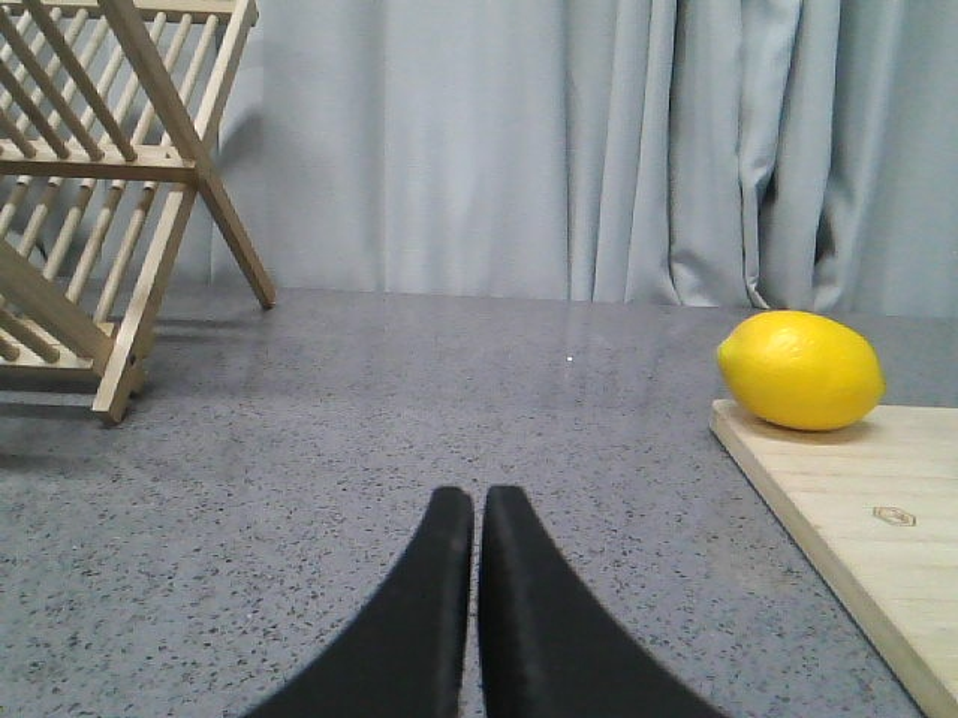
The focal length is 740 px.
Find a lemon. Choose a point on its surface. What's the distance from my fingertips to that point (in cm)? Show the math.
Where the fingertips would meet: pixel (477, 539), depth ≈ 11.6 cm
Lemon: pixel (797, 367), depth ≈ 36.8 cm
Forward = object depth - fingertip depth = 36.8 - 11.6 = 25.2 cm
Right of the fingertips ≈ 15.7 cm
Down from the fingertips ≈ -1.4 cm
Total distance = √(forward² + right² + down²) = √(25.2² + 15.7² + (-1.4)²) = 29.7 cm
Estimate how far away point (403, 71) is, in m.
0.716
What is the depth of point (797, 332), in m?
0.373
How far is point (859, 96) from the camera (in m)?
0.699
